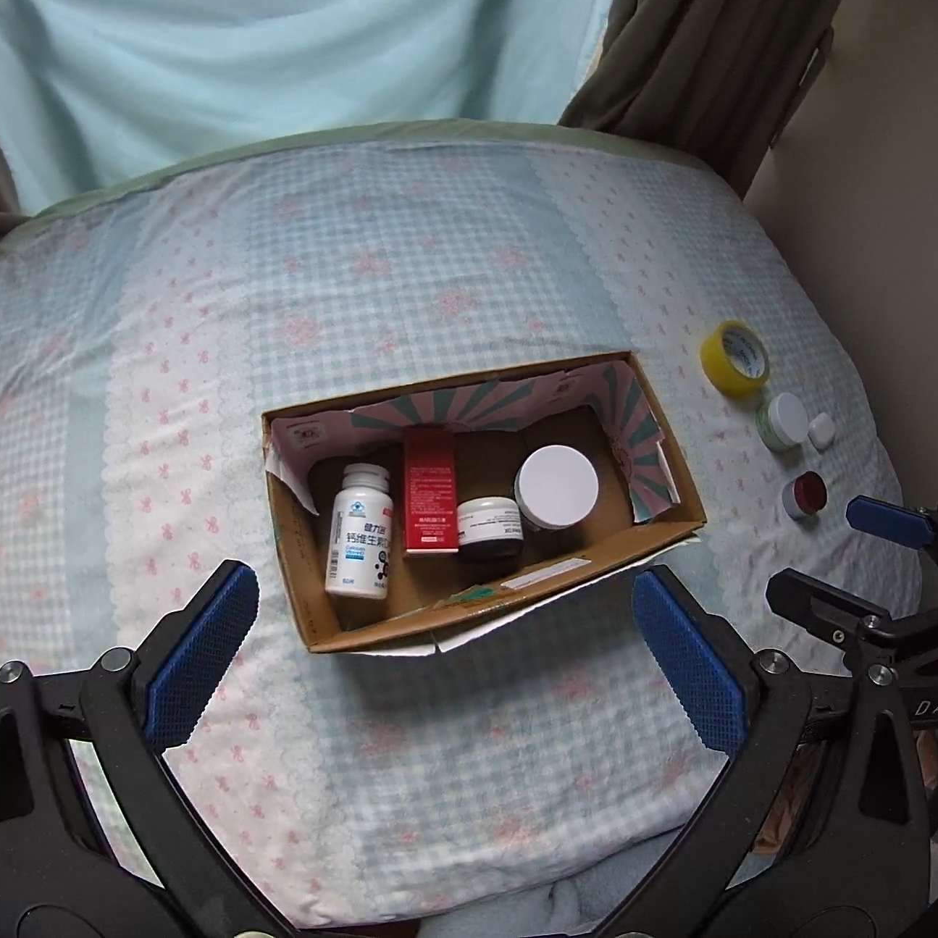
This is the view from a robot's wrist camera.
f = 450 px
Do you know how wide the red carton at pixel 429,499 is? [centimetres] Return JSON.

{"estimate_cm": 4}

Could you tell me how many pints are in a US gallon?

There are eight pints in a US gallon.

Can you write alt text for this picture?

A gripper's blue-padded jaws reach toward an open cardboard box of small containers on a pastel patterned bed cover.

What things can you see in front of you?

I can see an open cardboard box holding a white bottle, a red carton and two jars, with a roll of yellow tape and a few small containers beside it on a patterned bed cover.

how far is it the white vitamin bottle at pixel 362,531 to the red-lidded pot at pixel 803,495
[centimetres] Return JSON.

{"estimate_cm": 50}

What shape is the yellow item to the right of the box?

A ring, like a short hollow cylinder

I'm wondering whether the white vitamin bottle at pixel 362,531 is less wide than 12cm. Return JSON.

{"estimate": true}

How far does the red carton at pixel 429,499 lie from the point of view of this shot? [centimetres] Return JSON.

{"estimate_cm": 35}

